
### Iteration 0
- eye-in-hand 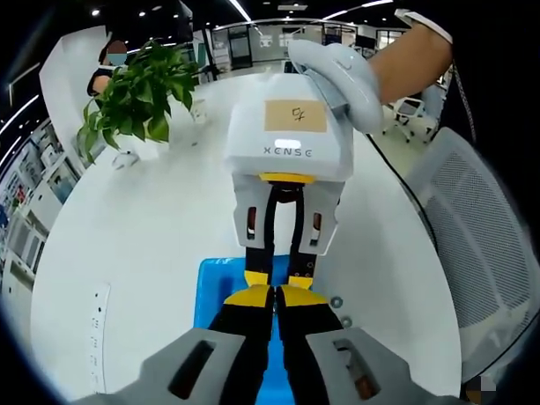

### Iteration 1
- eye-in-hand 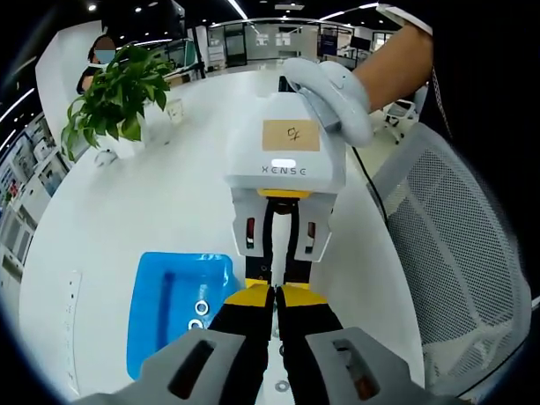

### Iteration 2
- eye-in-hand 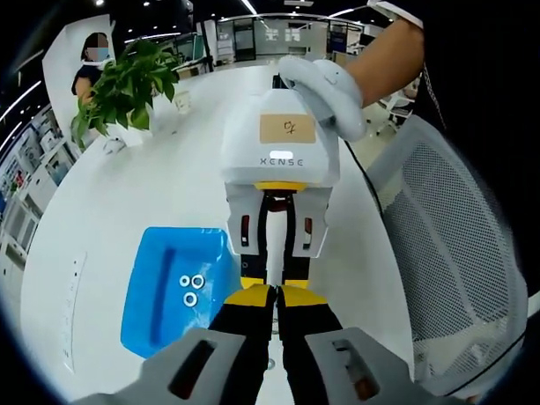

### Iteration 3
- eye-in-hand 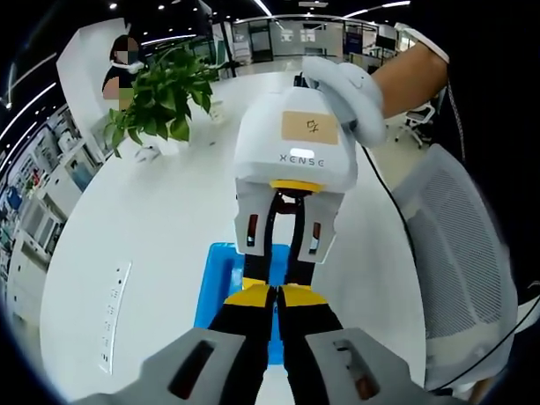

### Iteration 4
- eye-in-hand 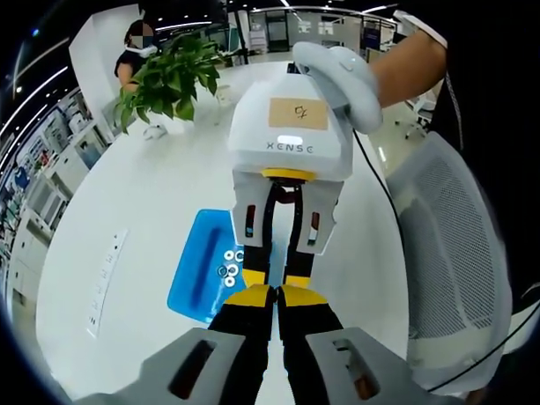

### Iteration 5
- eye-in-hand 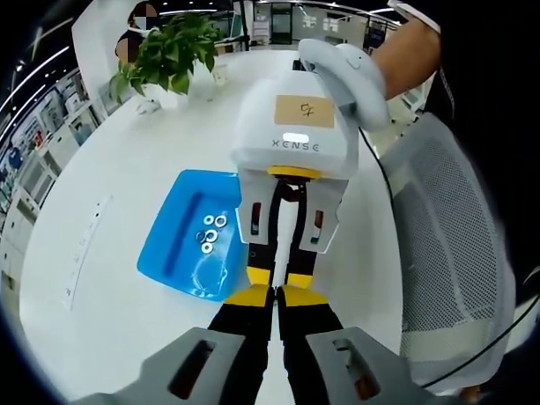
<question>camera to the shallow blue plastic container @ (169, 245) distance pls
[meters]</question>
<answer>0.238 m</answer>
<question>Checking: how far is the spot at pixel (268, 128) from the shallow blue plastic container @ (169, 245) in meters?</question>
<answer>0.239 m</answer>
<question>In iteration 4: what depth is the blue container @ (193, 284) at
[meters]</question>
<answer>0.254 m</answer>
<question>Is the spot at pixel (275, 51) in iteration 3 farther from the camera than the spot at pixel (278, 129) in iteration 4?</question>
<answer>yep</answer>
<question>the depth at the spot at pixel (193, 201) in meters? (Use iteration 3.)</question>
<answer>0.412 m</answer>
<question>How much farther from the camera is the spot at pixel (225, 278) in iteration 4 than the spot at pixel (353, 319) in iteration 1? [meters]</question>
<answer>0.091 m</answer>
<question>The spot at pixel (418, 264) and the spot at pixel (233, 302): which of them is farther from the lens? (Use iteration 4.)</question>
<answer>the spot at pixel (418, 264)</answer>
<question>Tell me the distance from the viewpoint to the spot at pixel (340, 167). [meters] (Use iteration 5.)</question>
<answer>0.077 m</answer>
